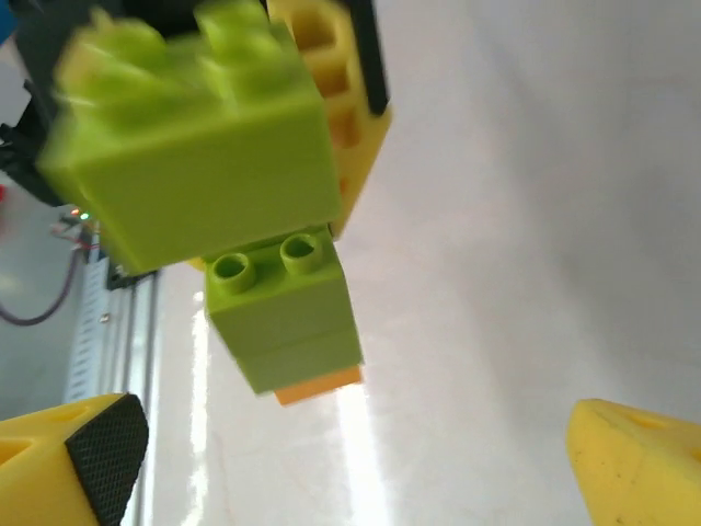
Input: Tell me if the green bricks at (279,318) is farther away than the orange brick at (318,385). Return a boolean.
Output: false
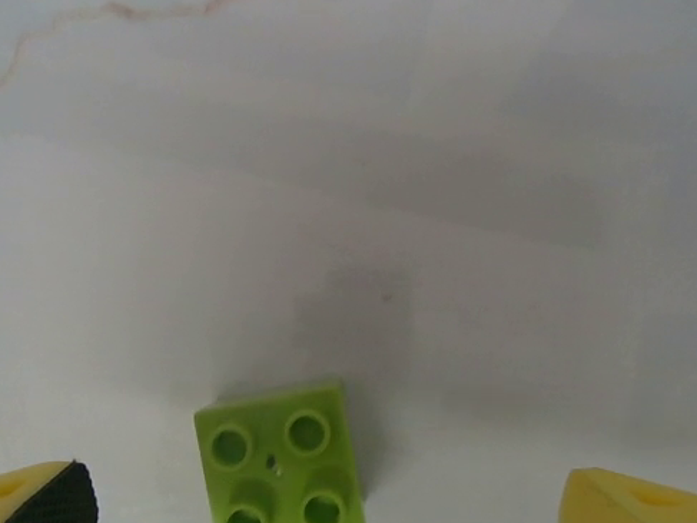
Input: Tell me if the loose square green brick at (281,466) is farther away than the spot at pixel (636,255). Return a boolean.
Output: false
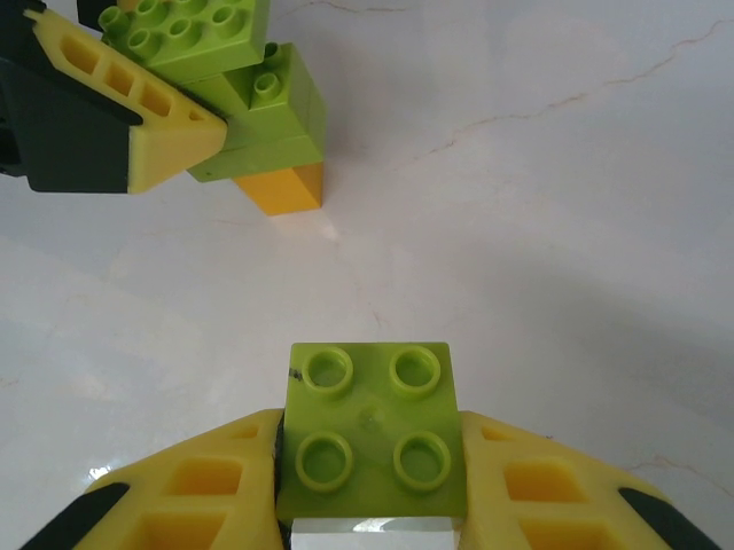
Input: Tell me if the spot at pixel (422,272) is farther away than the green block at (258,115). Return a boolean.
Output: true
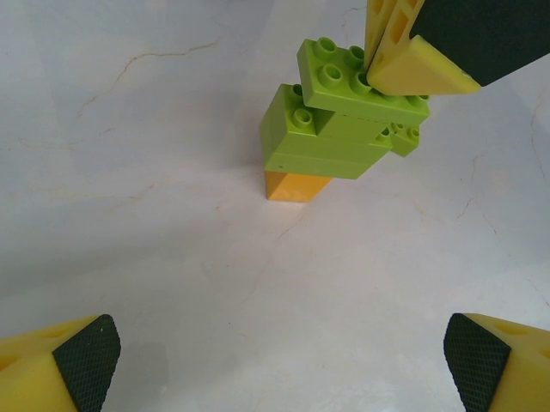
Input: Tell me if the spot at pixel (80,299) is farther away than the spot at pixel (247,155). Return a boolean.
Output: false
